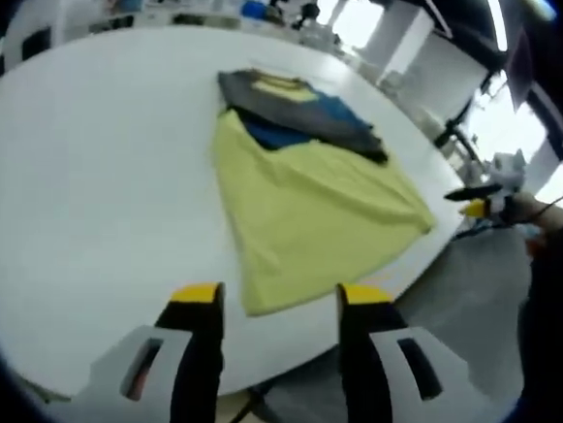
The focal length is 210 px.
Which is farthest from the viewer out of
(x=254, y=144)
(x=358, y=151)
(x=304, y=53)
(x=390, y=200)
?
(x=304, y=53)

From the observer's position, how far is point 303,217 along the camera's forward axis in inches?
8.10

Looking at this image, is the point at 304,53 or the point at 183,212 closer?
the point at 183,212

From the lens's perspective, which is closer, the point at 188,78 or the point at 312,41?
the point at 188,78

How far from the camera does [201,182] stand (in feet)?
0.62

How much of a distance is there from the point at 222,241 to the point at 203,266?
0.091 ft

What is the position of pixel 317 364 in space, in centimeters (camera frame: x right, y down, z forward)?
(2.9, 12.4, 13.2)

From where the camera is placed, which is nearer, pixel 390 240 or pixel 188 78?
pixel 390 240

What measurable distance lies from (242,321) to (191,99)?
30.1cm

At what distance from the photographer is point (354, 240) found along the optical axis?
0.708ft

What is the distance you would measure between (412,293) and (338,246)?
12.6 centimetres

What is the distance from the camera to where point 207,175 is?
196 mm

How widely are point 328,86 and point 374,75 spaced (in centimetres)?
361.2

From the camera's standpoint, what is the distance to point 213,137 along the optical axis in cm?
22.9

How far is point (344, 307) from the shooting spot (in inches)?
3.25

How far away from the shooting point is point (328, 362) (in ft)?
0.44

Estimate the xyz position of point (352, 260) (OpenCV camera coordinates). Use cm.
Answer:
(7.3, 5.1, 20.0)

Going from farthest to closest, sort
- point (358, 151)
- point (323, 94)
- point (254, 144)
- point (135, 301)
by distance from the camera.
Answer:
point (323, 94)
point (358, 151)
point (254, 144)
point (135, 301)

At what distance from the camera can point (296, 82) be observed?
1.379 ft

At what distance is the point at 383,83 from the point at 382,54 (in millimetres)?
784

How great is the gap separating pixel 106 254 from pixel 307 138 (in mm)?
287

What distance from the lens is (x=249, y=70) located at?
0.37m

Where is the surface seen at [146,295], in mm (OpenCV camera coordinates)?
(-97, 62, 117)
